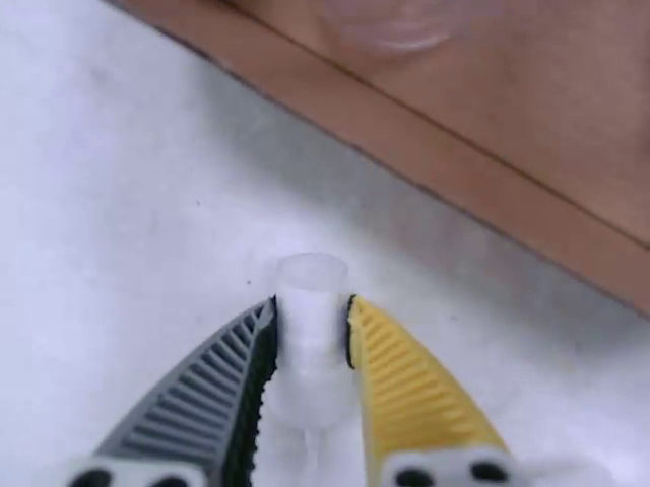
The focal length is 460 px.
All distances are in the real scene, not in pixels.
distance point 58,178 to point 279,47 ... 7.7 centimeters
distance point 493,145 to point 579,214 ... 2.6 centimeters
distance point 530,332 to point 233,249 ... 8.3 centimeters
